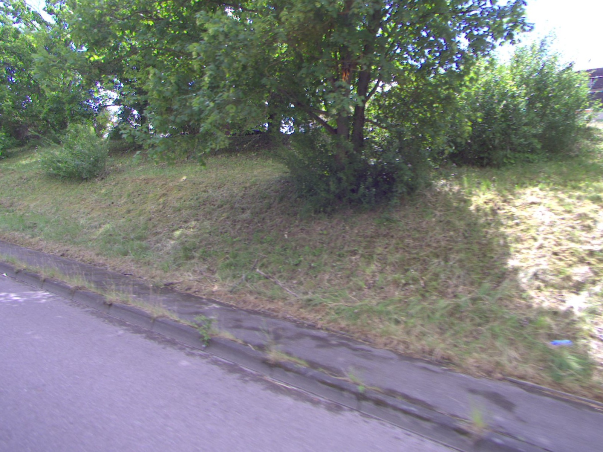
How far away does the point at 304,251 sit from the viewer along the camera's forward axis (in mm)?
7683

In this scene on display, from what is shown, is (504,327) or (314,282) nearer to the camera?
(504,327)

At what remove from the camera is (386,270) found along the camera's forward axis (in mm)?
6510

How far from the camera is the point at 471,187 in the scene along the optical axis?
842 cm

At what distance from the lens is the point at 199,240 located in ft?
29.7

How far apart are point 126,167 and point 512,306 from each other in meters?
17.5

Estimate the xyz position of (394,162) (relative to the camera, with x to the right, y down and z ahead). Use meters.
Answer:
(1.94, -1.26, 7.66)

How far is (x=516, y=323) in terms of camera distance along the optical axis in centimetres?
482

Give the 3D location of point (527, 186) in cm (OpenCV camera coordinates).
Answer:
(510, -86, 822)

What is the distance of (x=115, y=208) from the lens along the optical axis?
12.0m

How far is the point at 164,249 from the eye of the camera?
29.3ft

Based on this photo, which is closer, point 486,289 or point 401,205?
point 486,289

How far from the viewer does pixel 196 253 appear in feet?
27.7

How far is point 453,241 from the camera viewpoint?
6.87 meters

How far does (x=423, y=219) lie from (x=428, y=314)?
2.75 meters

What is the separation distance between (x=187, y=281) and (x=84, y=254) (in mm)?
3718

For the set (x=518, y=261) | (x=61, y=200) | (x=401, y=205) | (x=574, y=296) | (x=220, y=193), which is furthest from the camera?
(x=61, y=200)

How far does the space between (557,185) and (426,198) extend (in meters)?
2.93

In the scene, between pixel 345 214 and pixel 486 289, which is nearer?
pixel 486 289

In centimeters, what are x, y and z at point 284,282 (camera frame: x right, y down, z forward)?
(-31, 101, 686)

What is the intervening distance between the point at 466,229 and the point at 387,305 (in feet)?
8.00

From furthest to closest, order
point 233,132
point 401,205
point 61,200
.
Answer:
point 61,200 → point 401,205 → point 233,132

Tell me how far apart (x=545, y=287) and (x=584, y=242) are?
52.3 inches
